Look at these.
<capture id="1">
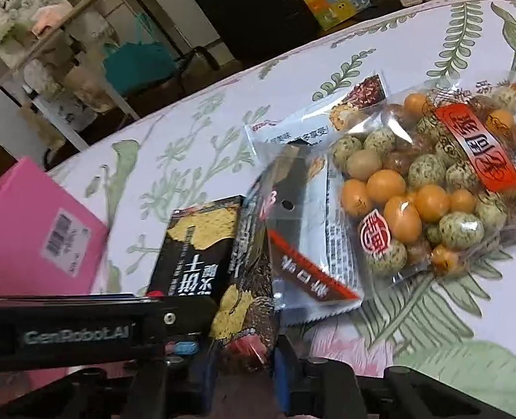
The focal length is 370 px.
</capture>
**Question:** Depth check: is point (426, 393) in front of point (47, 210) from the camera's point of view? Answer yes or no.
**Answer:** yes

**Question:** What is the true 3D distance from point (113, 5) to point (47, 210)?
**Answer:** around 1.71 metres

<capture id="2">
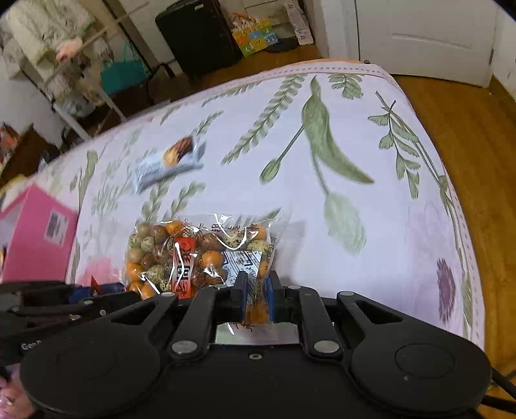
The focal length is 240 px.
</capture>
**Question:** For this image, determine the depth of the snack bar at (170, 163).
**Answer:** around 0.26 metres

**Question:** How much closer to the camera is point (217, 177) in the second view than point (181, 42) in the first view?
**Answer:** 1.35 metres

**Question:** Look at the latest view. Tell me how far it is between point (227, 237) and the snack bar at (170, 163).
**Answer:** around 0.14 metres

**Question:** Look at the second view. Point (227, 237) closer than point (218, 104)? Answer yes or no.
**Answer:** yes

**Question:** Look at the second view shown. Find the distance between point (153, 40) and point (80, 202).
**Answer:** around 1.48 metres

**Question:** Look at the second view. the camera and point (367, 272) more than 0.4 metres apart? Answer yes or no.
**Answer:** no

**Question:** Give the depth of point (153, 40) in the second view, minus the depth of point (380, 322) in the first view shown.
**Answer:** 1.00 metres

